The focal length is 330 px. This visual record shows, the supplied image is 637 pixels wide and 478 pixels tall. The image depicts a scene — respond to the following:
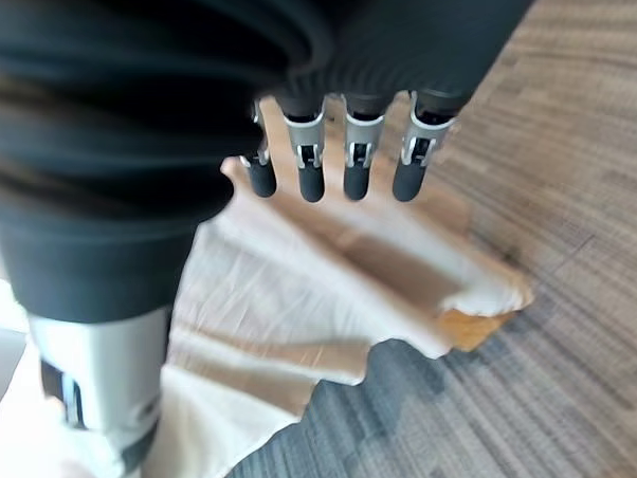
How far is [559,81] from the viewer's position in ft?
2.252

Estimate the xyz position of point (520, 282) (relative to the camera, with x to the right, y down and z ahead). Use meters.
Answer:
(0.288, 0.063, 0.485)

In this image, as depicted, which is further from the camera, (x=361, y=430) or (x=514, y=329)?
(x=361, y=430)

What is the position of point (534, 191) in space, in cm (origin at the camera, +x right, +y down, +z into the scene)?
(40.6, -8.8, 64.4)

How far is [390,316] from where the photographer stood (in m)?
0.386

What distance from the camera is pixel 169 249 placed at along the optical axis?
0.060 m

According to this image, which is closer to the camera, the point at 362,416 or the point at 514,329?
the point at 514,329

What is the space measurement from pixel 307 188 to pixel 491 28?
0.366 feet

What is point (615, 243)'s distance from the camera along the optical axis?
0.527 meters

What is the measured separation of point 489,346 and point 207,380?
1.555 feet

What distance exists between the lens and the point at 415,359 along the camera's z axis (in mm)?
677

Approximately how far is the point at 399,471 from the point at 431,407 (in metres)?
0.131

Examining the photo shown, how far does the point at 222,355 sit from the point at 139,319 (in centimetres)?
38.6

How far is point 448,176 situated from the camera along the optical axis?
80.6 cm

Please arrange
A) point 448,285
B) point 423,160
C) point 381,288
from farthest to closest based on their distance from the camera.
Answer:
1. point 448,285
2. point 381,288
3. point 423,160

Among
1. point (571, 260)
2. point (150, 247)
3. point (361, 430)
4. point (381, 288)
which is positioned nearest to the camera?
point (150, 247)

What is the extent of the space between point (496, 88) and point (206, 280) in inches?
31.08

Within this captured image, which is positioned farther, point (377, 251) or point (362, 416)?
point (362, 416)

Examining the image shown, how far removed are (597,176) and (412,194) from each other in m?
0.606

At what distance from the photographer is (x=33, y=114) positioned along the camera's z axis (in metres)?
0.044

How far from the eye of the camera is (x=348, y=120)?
0.450 feet

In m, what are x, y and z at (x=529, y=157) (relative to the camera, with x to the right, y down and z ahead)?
(0.416, -0.161, 0.678)

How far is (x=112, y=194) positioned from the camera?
0.167 ft
